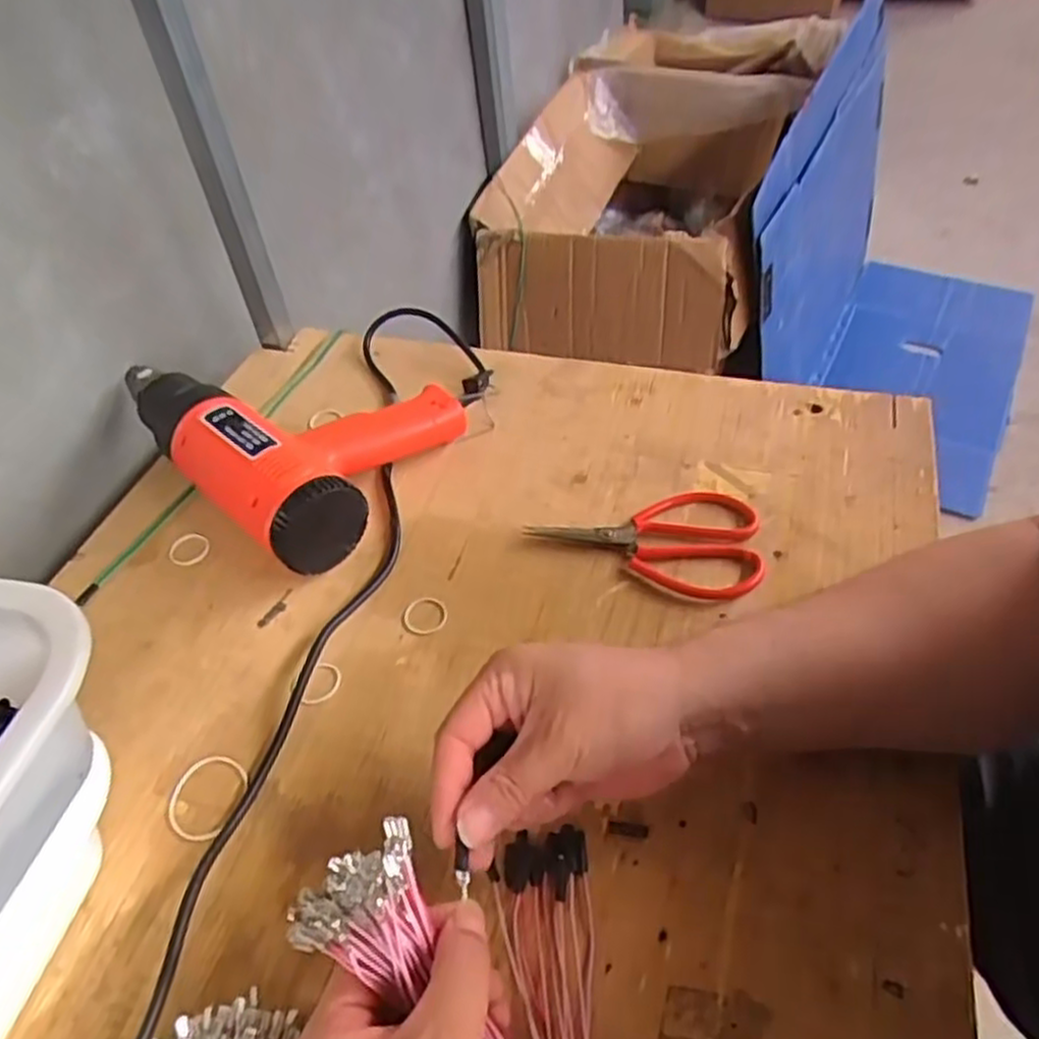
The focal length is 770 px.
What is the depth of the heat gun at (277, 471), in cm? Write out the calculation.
Endpoints: (134, 403), (468, 422)
Real size ≈ 26.7 cm
Apparent size = √((468 - 134)² + (422 - 403)²) = 335 px
Distance = focal length × real size / apparent size = 770 × 26.7 / 335 = 61.4 cm
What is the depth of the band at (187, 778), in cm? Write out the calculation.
Endpoints: (229, 756), (178, 838)
Real size ≈ 5.5 cm
Apparent size = √((229 - 178)² + (838 - 756)²) = 97 px
Distance = focal length × real size / apparent size = 770 × 5.5 / 97 = 43.7 cm
